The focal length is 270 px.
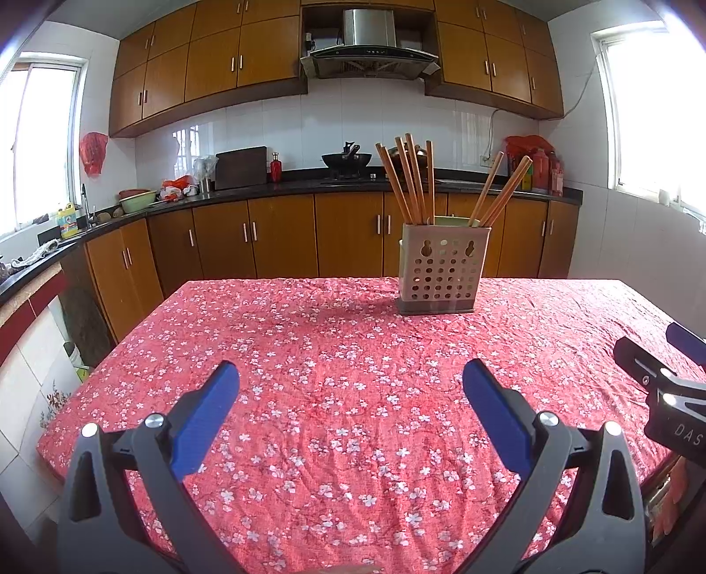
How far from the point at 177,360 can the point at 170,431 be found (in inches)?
12.09

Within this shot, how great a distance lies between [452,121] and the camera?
67.66 inches

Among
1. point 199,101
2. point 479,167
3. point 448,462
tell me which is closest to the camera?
point 448,462

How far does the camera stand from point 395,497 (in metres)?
0.160

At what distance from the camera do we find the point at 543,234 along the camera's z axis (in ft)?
4.994

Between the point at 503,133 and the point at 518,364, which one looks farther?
the point at 503,133

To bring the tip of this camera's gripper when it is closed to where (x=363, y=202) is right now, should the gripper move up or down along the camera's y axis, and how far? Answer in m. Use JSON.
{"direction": "up", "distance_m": 0.503}

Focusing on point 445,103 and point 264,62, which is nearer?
point 264,62

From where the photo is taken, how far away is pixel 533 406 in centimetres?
22.4

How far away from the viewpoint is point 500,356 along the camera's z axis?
308 millimetres

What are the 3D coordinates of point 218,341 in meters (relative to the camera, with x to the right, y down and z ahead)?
(-0.190, 0.076, 0.348)

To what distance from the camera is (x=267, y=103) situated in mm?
1615

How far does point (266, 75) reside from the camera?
48.48 inches

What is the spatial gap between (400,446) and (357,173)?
1.621 meters

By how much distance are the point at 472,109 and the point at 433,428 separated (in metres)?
2.306

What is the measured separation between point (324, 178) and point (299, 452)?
1.888 m

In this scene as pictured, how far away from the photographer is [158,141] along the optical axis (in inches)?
64.01

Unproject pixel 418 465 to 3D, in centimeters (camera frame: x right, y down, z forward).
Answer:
(5.5, 14.7, 18.6)

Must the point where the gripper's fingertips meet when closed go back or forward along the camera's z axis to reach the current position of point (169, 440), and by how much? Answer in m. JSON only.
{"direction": "back", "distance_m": 0.072}

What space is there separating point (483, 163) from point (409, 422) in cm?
223.2

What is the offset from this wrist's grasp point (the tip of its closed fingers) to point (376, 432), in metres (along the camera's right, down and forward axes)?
(0.023, 0.096, 0.091)

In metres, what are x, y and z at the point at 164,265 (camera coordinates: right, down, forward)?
(-1.262, -0.152, 1.507)

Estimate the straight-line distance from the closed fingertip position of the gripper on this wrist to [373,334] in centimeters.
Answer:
24.3

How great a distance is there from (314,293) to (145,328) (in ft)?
1.047

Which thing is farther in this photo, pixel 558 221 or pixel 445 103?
pixel 445 103

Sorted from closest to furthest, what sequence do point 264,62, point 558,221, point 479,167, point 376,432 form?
point 376,432 < point 264,62 < point 558,221 < point 479,167

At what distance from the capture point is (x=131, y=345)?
317 millimetres
